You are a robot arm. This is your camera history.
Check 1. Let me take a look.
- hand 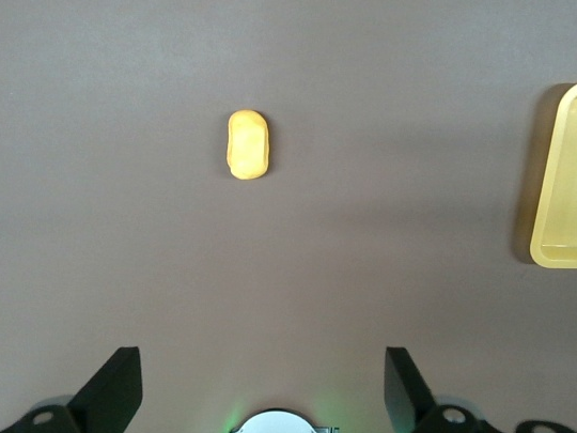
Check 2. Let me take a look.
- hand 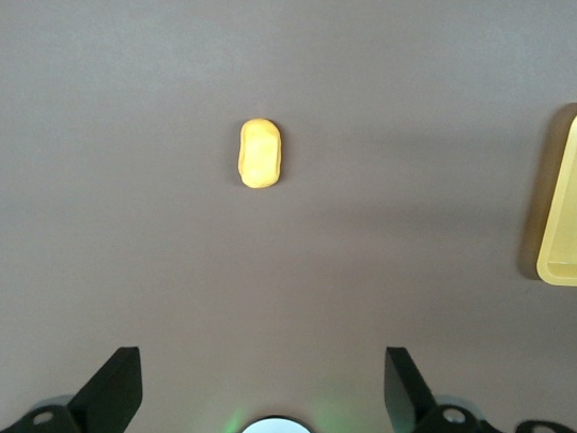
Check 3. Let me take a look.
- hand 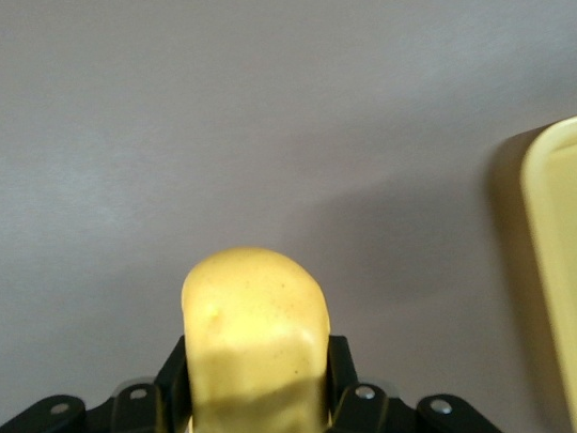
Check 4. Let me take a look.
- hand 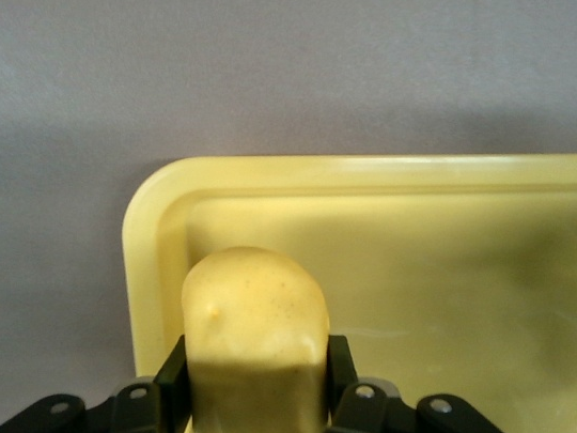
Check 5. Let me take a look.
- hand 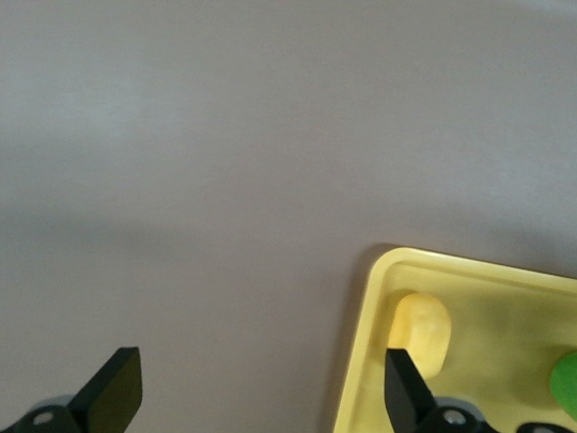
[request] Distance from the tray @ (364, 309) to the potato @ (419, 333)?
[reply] 2.4 in
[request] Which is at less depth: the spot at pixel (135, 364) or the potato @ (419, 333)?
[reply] The spot at pixel (135, 364)
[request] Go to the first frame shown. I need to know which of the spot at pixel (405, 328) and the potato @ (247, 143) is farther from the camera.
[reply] The spot at pixel (405, 328)
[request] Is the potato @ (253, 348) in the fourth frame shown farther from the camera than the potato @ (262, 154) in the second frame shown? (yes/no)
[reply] No
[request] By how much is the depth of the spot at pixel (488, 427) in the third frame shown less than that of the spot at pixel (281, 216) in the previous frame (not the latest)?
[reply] 4.4 in
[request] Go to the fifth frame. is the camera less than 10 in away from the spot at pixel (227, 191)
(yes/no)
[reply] No
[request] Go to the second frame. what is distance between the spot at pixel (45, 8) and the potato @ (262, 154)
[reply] 13.5 in
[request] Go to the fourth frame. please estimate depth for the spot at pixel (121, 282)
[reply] 8.6 in
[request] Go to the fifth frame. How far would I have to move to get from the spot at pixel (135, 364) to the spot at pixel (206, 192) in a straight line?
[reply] 12.8 in
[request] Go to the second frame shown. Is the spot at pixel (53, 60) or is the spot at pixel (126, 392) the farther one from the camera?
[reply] The spot at pixel (53, 60)
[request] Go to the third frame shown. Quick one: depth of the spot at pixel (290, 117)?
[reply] 11.7 in
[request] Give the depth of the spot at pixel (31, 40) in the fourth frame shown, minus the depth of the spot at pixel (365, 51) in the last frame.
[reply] -9.9 in
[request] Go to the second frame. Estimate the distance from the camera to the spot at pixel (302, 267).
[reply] 24.9 in
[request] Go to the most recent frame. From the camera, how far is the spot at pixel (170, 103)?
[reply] 17.6 in
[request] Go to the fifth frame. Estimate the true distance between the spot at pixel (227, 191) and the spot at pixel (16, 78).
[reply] 10.3 in
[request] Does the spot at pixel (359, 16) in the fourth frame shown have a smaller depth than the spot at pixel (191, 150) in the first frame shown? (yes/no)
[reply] Yes
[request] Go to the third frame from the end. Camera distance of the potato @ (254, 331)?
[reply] 5.3 in
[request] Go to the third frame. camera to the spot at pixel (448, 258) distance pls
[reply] 12.3 in
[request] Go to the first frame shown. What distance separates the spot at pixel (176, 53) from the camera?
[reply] 21.9 in
